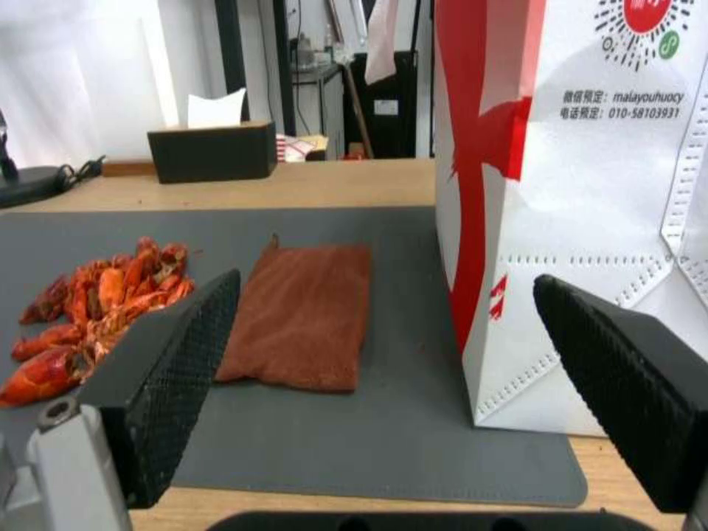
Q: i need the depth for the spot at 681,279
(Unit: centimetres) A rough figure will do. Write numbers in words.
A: Twenty centimetres.
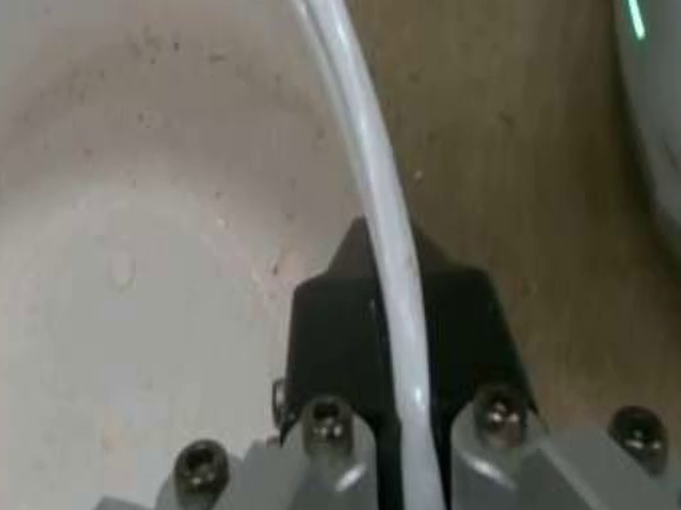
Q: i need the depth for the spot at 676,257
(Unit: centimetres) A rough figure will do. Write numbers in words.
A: Sixty-six centimetres.
